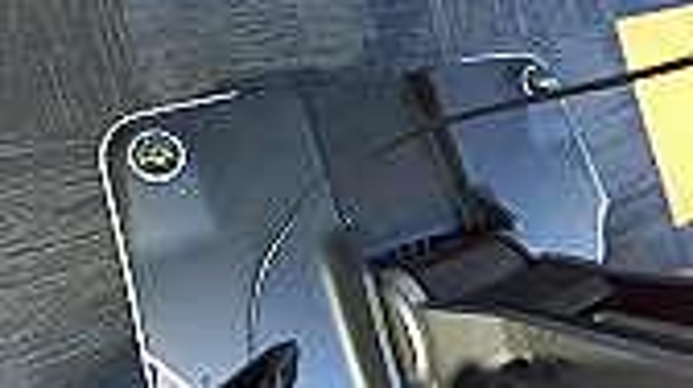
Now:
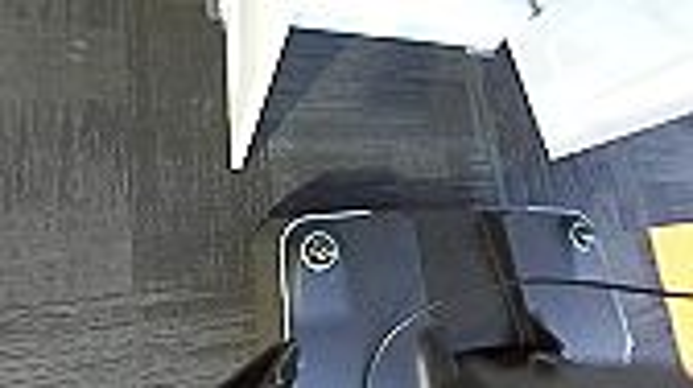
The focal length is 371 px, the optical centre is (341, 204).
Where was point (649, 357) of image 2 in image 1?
[636, 220]
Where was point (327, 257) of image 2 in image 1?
[171, 163]
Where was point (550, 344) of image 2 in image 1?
[502, 221]
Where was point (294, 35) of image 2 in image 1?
out of view
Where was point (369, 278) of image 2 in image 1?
[240, 180]
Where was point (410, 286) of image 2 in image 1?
[303, 182]
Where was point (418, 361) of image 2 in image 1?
[324, 273]
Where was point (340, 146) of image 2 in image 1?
[229, 35]
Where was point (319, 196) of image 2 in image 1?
hidden
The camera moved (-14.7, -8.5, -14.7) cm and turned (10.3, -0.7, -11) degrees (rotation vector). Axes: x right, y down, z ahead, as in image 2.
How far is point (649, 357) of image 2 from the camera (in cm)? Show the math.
Same point in image 1: (636, 220)
Lens distortion: small
With the camera's turn undone = (636, 220) rotated by (-10.3, 0.7, 11) degrees = (640, 348)
Shift in x = 640 - 649 = -9 px, too small to triangulate
Depth by eye ≈ 110.3 cm
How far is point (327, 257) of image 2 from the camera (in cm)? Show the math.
Same point in image 1: (171, 163)
Lens distortion: small
With the camera's turn undone = (171, 163) rotated by (-10.3, 0.7, 11) degrees = (183, 199)
Shift in x = 183 - 327 = -144 px
Pixels from centre = 183 - 341 = -158 px
Depth = (focal length × move right - pixels from centre × move ahead) / shift = (371 × (-14.7) - (-158) × (-14.7)) / (-144) = (-5453.7 - 2322.6) / (-144) = -7776.3 / (-144) = 54.0 cm
